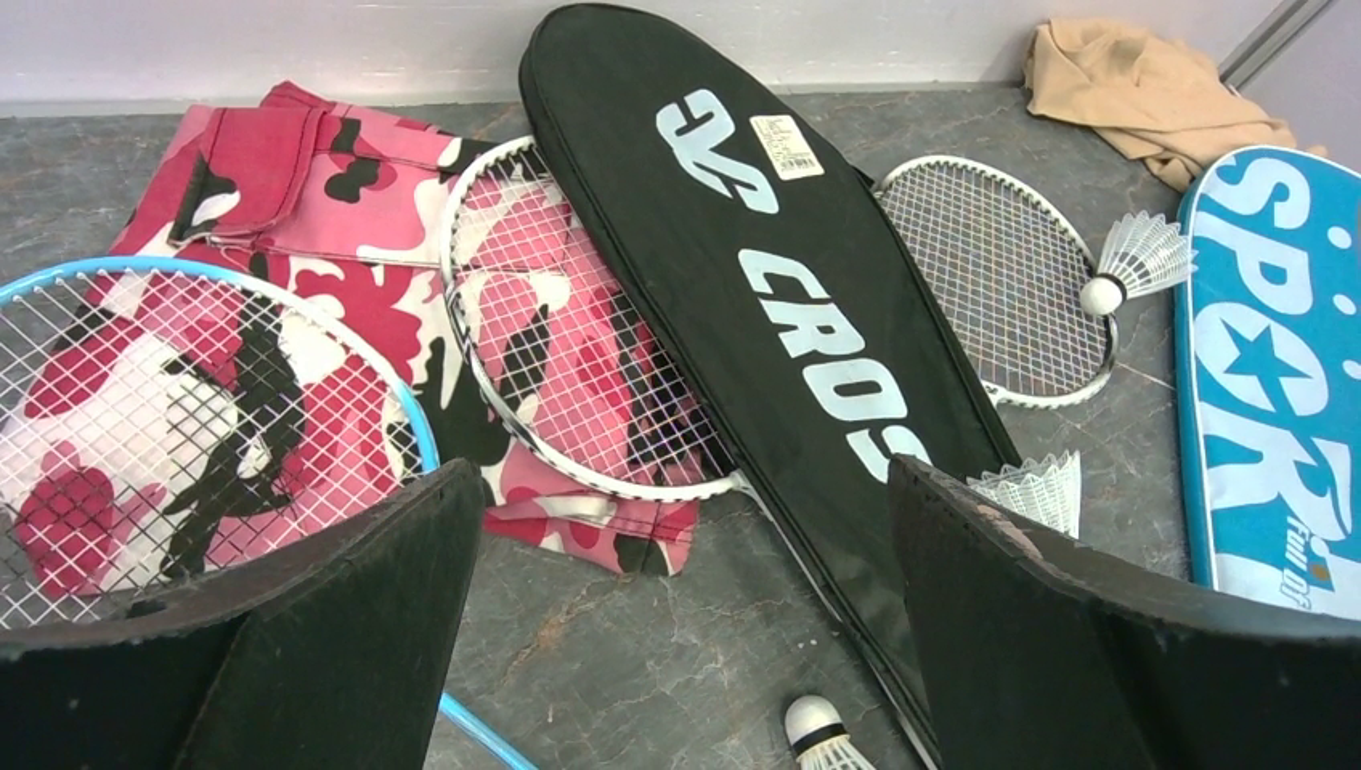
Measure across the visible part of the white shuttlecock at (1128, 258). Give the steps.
True size ≈ 5.7 cm
Edges: (1113, 225), (1144, 294)
Apparent size = √((1144 - 1113)² + (294 - 225)²) = 76 px
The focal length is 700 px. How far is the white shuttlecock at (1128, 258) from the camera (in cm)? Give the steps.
Depth = focal length · true size / apparent size = 700 · 5.7 / 76 = 52.5 cm
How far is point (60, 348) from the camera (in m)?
0.320
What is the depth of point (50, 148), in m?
0.396
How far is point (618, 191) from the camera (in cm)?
38.9
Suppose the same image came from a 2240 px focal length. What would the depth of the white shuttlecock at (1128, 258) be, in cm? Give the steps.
Depth = focal length · true size / apparent size = 2240 · 5.7 / 76 = 168.0 cm
